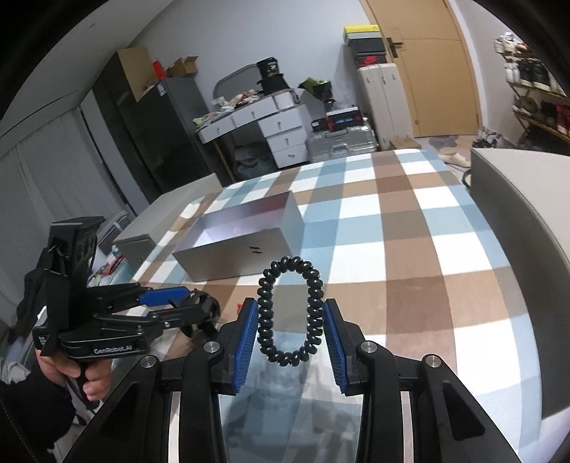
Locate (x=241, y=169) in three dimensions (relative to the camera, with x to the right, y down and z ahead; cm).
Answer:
(-48.6, -75.9, 201.6)

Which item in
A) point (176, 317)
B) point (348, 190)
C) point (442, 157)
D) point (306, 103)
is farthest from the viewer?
point (306, 103)

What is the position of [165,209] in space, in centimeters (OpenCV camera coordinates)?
(-42.5, -12.8, 64.6)

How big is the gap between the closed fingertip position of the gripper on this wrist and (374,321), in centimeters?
9.9

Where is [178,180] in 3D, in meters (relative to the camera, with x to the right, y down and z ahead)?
(-1.272, -0.757, 2.164)

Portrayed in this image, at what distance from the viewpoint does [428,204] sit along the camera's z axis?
0.280m

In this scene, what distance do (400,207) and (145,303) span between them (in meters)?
0.357

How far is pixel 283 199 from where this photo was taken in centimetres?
32.4

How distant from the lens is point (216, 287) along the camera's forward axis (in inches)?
12.08

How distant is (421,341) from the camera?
5.92 inches

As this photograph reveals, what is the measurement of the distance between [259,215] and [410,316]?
264mm

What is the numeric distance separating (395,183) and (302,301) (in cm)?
27.9

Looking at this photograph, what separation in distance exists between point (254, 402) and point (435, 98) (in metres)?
2.394

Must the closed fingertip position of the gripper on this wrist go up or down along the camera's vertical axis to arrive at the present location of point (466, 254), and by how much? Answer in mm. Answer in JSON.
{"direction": "up", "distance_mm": 29}

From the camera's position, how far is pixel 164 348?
240 mm

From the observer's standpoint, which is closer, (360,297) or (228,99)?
(360,297)

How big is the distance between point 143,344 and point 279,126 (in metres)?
1.784

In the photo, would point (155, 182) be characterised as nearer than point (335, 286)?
No

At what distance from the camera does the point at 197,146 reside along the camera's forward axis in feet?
5.993

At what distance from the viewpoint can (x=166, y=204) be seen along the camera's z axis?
2.337 feet

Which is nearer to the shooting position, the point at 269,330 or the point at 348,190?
the point at 269,330

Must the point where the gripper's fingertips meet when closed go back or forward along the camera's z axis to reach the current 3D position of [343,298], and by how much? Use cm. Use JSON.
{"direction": "forward", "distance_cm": 8.9}

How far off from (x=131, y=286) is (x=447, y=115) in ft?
8.101

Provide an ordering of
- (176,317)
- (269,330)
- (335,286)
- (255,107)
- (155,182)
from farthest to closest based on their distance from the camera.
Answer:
(155,182), (255,107), (335,286), (176,317), (269,330)

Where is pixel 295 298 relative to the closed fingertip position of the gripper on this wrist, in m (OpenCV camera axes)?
(0.003, 0.021, 0.113)

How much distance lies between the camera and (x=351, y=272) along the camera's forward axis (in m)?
0.241

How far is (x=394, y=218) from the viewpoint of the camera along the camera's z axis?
0.285 meters
